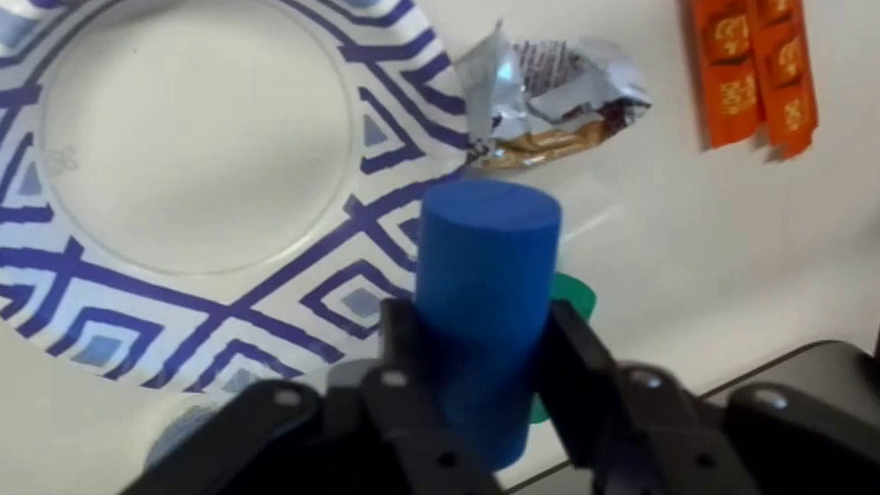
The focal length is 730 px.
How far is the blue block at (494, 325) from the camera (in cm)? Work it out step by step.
Physical span ≈ 2.7 cm
Edge pixels: (419, 316), (543, 331)
Apparent span = √((543 − 419)² + (331 − 316)²) = 125 px
Distance from the camera = focal length × physical span / apparent span = 730 × 2.7 / 125 = 15.8 cm
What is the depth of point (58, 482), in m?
0.298
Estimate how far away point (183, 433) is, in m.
0.275
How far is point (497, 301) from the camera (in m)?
0.151
